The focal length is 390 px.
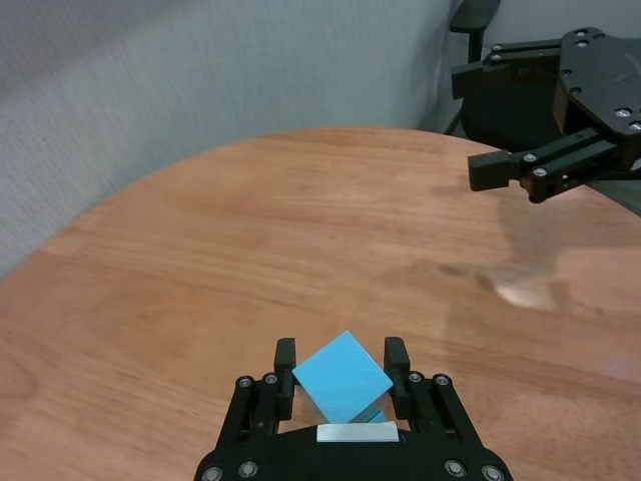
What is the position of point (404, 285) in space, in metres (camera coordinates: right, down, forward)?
(0.066, 0.030, 0.295)

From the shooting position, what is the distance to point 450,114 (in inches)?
57.37

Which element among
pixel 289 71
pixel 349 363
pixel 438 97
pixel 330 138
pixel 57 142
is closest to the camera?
pixel 349 363

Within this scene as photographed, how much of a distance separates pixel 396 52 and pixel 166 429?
0.907 metres

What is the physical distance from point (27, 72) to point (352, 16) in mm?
550

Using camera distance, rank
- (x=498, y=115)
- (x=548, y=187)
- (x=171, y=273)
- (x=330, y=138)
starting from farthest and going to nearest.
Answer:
(x=498, y=115) > (x=330, y=138) > (x=171, y=273) > (x=548, y=187)

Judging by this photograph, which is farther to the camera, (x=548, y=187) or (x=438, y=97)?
(x=438, y=97)

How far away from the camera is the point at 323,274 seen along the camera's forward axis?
0.310 m

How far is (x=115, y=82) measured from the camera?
1.246 ft

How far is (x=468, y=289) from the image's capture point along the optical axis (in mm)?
286

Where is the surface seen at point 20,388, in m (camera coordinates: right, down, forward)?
(-0.212, 0.103, 0.279)

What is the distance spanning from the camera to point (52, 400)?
270 mm

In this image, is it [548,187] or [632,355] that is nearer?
[548,187]

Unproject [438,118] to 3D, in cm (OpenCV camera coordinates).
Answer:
(43.8, -45.0, 140.2)

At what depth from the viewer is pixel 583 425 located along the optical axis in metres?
0.222

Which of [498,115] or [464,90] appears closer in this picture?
[464,90]

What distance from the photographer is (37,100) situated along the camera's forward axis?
32.8cm

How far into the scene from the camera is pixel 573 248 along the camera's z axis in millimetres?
298

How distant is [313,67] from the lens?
65.1cm

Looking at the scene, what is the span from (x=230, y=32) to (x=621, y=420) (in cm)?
52.1

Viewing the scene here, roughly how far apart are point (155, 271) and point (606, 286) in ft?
1.137

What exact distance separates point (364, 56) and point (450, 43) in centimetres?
56.2

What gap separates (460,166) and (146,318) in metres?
0.305
